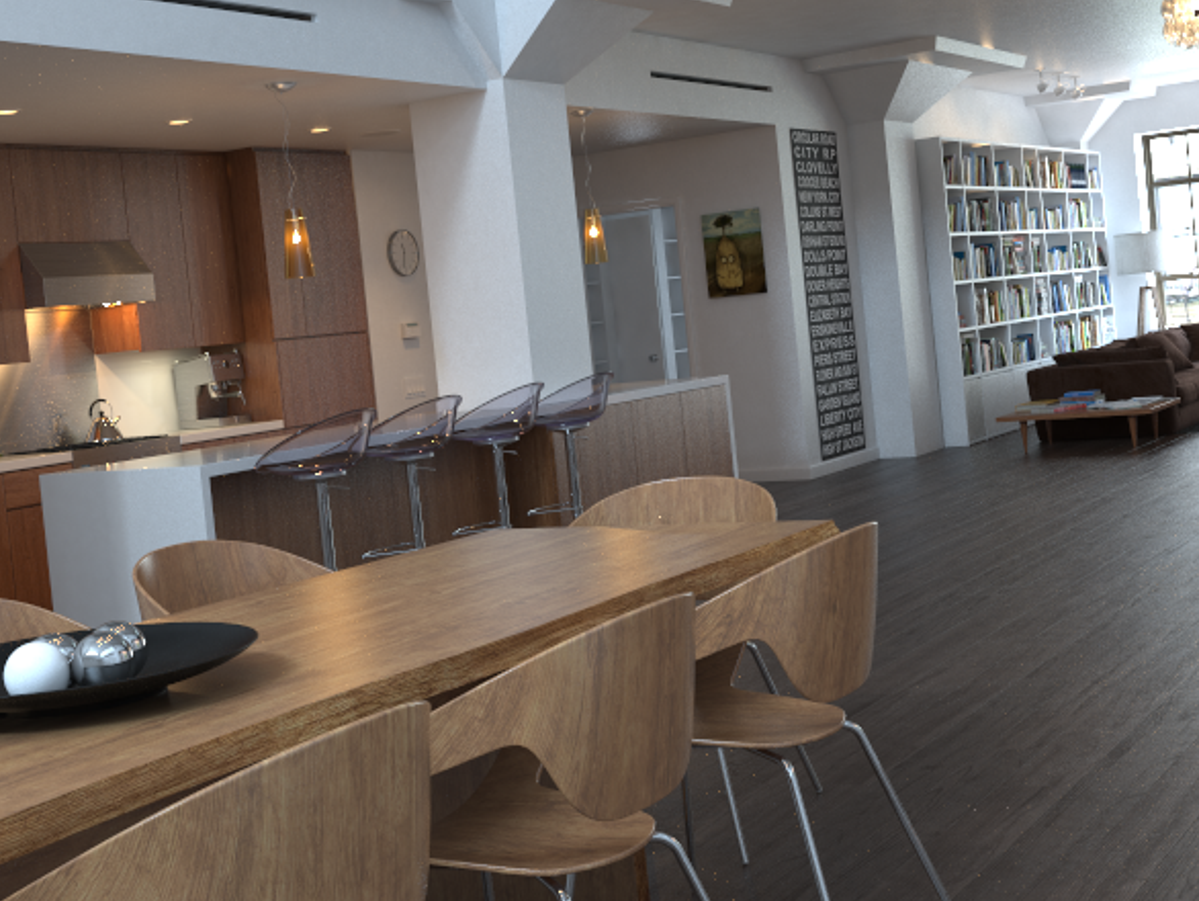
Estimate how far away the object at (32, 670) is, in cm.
281.1
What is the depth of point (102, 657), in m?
2.787
